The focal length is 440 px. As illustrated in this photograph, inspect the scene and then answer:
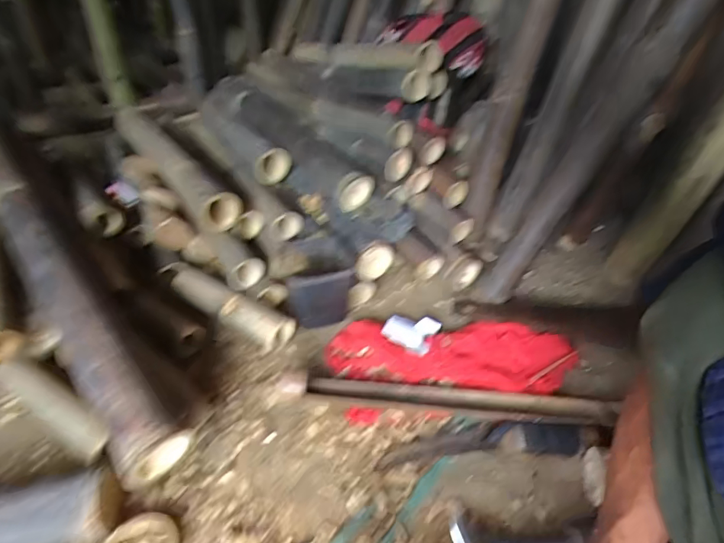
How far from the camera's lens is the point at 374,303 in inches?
32.35

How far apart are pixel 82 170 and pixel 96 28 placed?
2.094 feet

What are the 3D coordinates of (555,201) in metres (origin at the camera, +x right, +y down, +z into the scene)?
(0.302, -0.109, 0.694)

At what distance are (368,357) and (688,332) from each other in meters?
0.530

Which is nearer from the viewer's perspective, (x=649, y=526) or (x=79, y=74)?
(x=649, y=526)

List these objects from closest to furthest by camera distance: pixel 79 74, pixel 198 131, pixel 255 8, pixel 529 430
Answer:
1. pixel 529 430
2. pixel 198 131
3. pixel 255 8
4. pixel 79 74

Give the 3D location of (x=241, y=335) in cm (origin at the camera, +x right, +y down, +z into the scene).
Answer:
(-19.9, 10.5, 73.1)

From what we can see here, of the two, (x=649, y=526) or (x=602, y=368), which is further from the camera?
(x=602, y=368)

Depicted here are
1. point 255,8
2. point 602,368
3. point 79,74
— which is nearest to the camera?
point 602,368

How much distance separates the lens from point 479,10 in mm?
1139

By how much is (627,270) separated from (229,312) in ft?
2.433

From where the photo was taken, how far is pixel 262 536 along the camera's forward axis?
1.690 feet

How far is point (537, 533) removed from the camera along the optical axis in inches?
20.54

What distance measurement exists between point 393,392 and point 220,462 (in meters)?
0.252

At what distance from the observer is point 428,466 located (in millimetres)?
582

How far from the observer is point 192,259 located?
0.875 m

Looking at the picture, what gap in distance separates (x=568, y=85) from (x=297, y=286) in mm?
561

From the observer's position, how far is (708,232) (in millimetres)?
785

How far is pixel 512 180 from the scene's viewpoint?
0.823m

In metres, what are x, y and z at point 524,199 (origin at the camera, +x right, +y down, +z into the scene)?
(0.307, -0.135, 0.836)

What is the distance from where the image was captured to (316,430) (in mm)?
625

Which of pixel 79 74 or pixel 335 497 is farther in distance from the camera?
pixel 79 74

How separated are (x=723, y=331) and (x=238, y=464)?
21.66 inches
